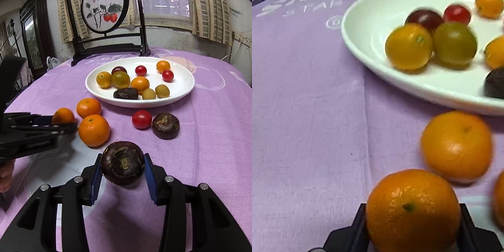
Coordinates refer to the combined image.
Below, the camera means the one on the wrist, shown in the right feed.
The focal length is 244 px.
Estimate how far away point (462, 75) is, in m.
0.20
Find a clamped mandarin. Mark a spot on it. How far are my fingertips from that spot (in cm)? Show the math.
Where the fingertips would meet: pixel (410, 211), depth ≈ 13.1 cm
Clamped mandarin: pixel (413, 216), depth ≈ 9.4 cm
Forward = object depth - fingertip depth = 9.4 - 13.1 = -3.7 cm
Right of the fingertips ≈ 0.1 cm
Down from the fingertips ≈ -0.7 cm
Distance = sqrt(forward^2 + right^2 + down^2) = sqrt((-3.7)^2 + 0.1^2 + (-0.7)^2) = 3.8 cm
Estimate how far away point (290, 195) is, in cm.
13.7
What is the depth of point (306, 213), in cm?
13.2
